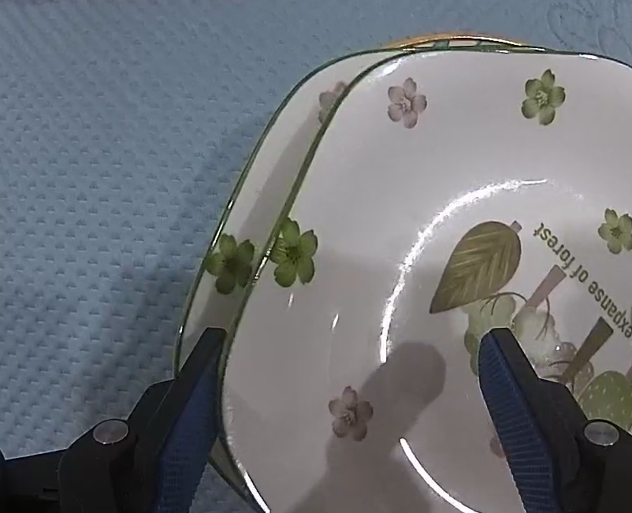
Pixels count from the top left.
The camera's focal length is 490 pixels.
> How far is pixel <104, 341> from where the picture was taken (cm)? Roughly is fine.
14 cm
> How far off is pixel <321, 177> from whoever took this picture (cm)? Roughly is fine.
12 cm
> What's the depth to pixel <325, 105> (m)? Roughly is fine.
0.14 m
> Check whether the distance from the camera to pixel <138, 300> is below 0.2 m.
Yes
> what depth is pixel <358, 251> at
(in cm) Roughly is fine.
13 cm
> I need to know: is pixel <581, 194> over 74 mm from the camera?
Yes
